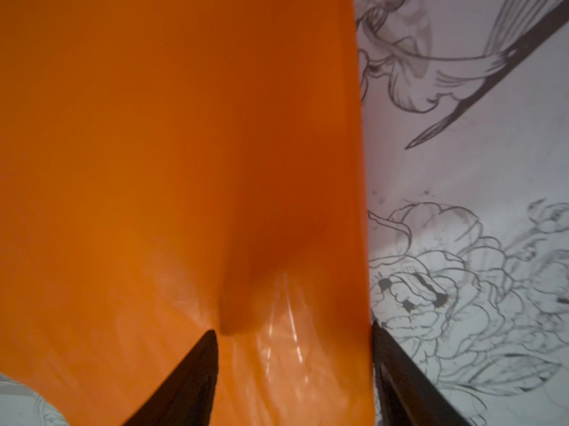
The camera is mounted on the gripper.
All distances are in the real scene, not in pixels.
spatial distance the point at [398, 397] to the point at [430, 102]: 0.104 m
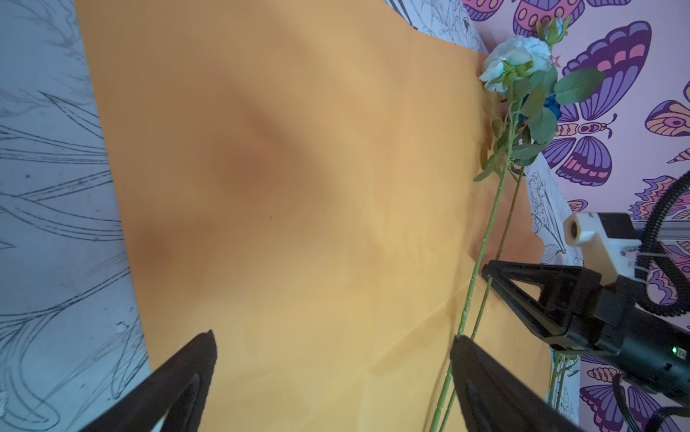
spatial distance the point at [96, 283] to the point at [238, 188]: 0.078 m
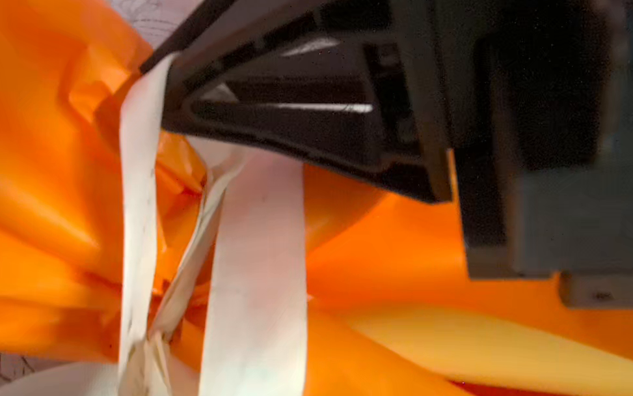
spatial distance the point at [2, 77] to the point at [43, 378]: 0.100 m
